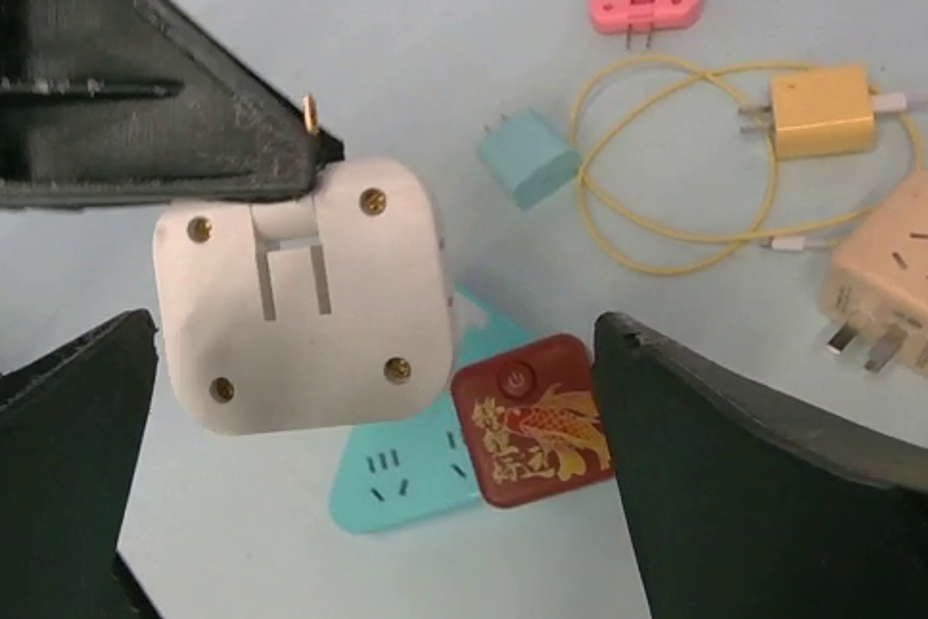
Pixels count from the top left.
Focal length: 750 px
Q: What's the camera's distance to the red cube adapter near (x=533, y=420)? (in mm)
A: 283 mm
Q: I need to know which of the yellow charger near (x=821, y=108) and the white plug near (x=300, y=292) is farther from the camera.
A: the yellow charger
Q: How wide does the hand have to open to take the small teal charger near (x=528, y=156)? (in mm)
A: 42 mm
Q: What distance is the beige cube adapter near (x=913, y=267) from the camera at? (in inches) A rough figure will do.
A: 11 in
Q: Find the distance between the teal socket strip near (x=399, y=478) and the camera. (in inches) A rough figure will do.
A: 14 in
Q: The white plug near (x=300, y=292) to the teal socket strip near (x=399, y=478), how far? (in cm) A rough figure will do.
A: 22 cm
